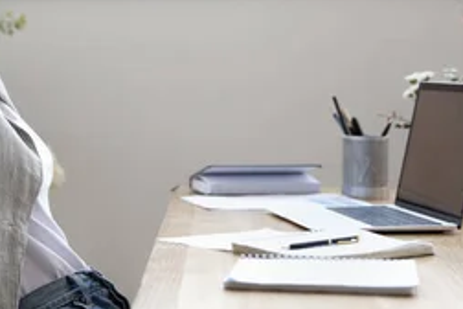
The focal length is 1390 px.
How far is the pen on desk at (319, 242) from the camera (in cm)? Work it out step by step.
Endpoints: (287, 247), (358, 238)
True span ~ 8.9 cm
Apparent span = sqrt((358 - 287)**2 + (247 - 238)**2) = 72 px
Depth = focal length * true span / apparent span = 1390 * 8.9 / 72 = 171.8 cm
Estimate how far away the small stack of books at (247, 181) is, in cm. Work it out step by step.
Endpoints: (189, 181), (318, 179)
True span ~ 22.1 cm
Apparent span = sqrt((318 - 189)**2 + (181 - 179)**2) = 129 px
Depth = focal length * true span / apparent span = 1390 * 22.1 / 129 = 238.1 cm
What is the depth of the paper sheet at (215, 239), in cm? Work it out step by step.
Endpoints: (167, 243), (286, 233)
True span ~ 15.6 cm
Apparent span = sqrt((286 - 167)**2 + (243 - 233)**2) = 119 px
Depth = focal length * true span / apparent span = 1390 * 15.6 / 119 = 182.2 cm
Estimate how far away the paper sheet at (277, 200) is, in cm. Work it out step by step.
Endpoints: (190, 203), (361, 200)
True span ~ 27.7 cm
Apparent span = sqrt((361 - 190)**2 + (203 - 200)**2) = 171 px
Depth = focal length * true span / apparent span = 1390 * 27.7 / 171 = 225.2 cm
